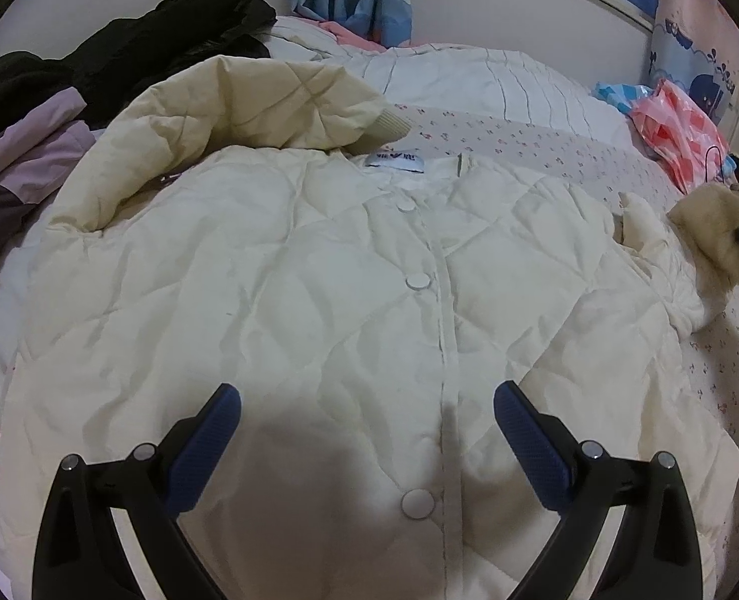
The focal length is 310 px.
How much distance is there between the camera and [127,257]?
0.16m

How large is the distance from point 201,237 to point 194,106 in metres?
0.13

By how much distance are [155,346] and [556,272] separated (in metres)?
0.25

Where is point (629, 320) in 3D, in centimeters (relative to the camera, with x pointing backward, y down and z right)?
(-15.3, 1.4, 17.5)

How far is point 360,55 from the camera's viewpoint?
19.67 inches

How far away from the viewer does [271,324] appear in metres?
0.16

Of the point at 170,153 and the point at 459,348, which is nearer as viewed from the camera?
the point at 459,348

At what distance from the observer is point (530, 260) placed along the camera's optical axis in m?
0.19

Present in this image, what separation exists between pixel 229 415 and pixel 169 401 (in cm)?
4.5

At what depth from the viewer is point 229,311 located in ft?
0.51

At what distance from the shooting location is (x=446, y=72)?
47.2cm

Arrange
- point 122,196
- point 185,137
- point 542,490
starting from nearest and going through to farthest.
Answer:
point 542,490 → point 122,196 → point 185,137

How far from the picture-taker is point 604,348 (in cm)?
14.3

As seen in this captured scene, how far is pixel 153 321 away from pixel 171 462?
4.00 inches

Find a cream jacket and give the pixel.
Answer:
(265, 291)

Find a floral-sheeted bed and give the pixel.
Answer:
(541,140)

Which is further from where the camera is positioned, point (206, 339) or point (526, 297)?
point (526, 297)

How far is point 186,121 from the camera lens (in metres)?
0.20

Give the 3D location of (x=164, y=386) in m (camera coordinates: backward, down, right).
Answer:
(-0.122, 0.042, -0.100)
